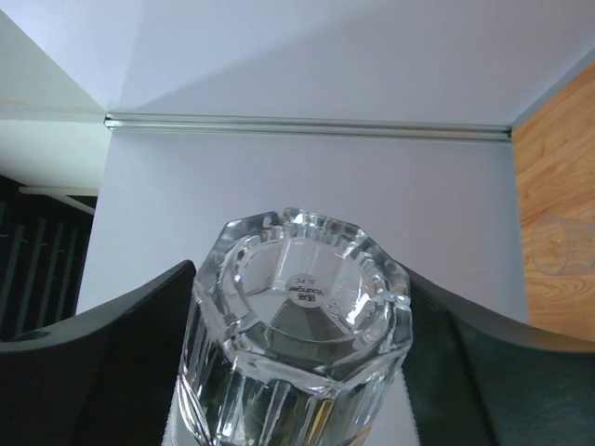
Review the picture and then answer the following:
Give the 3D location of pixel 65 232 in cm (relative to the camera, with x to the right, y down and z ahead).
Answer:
(-128.0, 6.5, 200.3)

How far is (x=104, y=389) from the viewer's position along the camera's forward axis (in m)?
0.078

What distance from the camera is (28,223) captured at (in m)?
1.743

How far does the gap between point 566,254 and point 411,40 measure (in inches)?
16.66

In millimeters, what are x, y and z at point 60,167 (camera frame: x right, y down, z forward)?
(-960, -221, 1471)

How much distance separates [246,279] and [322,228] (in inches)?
1.25

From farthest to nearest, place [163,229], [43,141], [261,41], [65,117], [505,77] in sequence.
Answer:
[43,141] > [65,117] > [163,229] > [505,77] > [261,41]

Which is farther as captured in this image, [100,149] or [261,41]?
[100,149]

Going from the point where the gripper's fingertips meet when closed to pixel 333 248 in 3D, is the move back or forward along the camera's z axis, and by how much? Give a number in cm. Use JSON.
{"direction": "back", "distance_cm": 3.0}

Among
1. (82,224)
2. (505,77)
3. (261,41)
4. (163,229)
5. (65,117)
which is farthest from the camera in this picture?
(82,224)

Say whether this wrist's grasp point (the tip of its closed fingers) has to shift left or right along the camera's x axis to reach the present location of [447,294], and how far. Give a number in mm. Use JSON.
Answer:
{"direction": "right", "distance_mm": 45}

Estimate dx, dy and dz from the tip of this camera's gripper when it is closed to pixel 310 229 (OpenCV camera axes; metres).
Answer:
(0.007, -0.018, -0.029)

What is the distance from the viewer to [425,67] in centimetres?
63.5

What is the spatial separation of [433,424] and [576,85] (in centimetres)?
69.2

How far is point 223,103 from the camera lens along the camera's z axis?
79.3 centimetres

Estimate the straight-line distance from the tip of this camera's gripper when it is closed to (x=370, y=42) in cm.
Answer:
55.2

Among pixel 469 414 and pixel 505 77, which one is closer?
pixel 469 414

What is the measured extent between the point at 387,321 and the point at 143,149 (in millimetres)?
869

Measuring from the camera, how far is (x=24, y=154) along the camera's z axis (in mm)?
1360

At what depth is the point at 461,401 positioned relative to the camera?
0.272 feet

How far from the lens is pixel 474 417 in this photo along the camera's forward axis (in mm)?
77

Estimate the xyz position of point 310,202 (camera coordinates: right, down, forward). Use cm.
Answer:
(3.8, -4.4, 82.1)

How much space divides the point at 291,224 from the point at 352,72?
2.031 ft

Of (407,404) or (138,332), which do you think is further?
(407,404)

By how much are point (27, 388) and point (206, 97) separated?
786mm

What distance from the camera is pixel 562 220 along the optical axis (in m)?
0.588

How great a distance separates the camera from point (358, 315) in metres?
0.105
